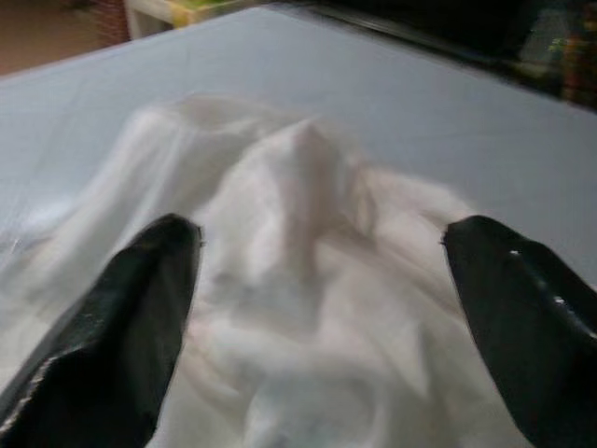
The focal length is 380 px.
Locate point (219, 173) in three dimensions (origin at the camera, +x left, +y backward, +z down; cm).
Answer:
(4.3, -20.7, -2.6)

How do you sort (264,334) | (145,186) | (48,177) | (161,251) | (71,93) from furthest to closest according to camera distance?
(71,93) > (48,177) > (145,186) > (264,334) > (161,251)

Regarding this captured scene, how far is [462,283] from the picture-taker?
0.095m

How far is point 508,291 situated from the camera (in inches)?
2.97

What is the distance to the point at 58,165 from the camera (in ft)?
1.054

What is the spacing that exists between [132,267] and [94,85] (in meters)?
0.437

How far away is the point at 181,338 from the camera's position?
0.286ft

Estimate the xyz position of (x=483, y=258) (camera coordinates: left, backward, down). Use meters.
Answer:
(-0.041, -0.085, 0.008)

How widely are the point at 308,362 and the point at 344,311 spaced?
1.00 inches

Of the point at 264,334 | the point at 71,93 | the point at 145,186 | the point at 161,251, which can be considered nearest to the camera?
the point at 161,251

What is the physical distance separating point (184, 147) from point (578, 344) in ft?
0.625

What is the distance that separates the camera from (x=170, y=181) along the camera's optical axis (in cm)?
20.0

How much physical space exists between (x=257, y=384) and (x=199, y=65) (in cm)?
47.3

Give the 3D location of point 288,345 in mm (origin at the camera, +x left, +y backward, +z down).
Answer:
(4, -139, 46)

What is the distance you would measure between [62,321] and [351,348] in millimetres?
100

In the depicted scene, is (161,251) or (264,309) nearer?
(161,251)

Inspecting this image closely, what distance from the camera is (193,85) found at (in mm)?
462

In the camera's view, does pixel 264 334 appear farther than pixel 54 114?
No

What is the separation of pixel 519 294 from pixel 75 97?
17.84 inches

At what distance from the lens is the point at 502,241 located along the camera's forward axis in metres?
0.080

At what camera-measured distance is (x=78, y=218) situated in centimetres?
19.2

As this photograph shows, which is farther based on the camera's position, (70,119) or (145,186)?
(70,119)

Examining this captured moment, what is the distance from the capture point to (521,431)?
0.072 m
